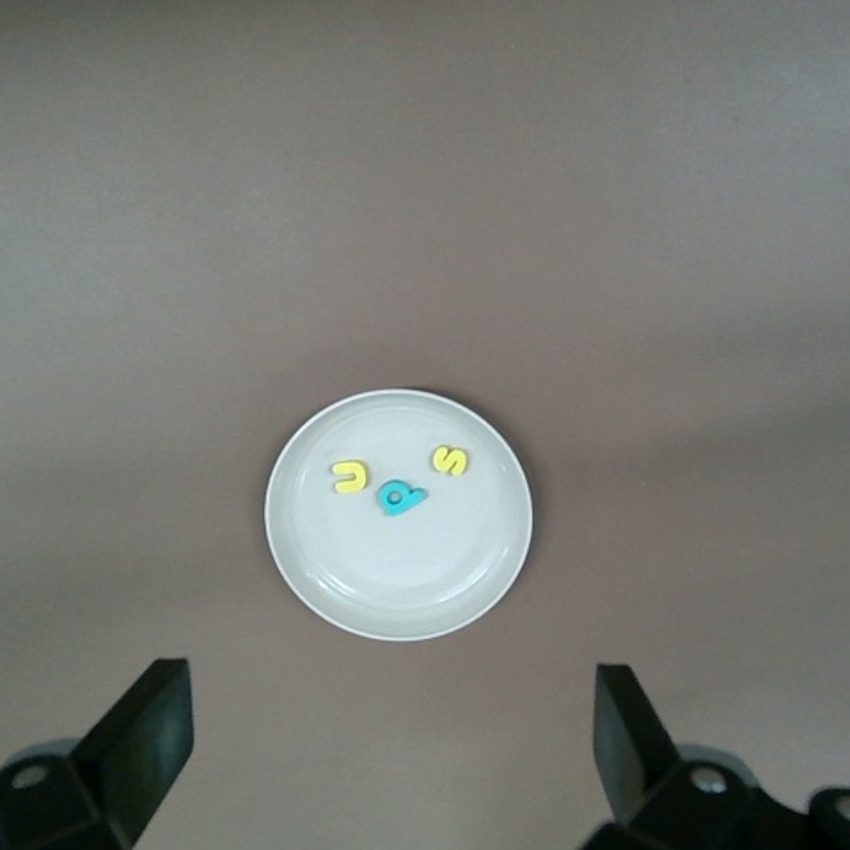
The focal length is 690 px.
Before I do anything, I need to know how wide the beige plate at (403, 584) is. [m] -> Just about 0.199 meters.
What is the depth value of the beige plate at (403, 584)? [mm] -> 542 millimeters, roughly.
